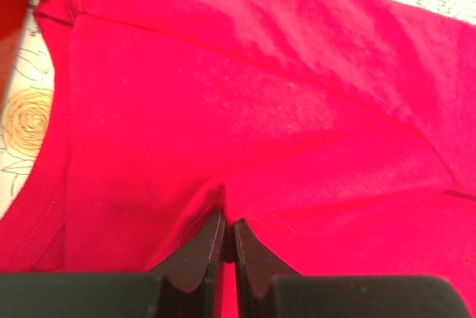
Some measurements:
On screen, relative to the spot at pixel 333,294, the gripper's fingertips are higher.
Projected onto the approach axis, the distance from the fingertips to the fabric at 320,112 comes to 0.06 metres.
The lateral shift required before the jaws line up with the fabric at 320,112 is 0.05 metres right.
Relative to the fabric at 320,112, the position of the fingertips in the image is lower.
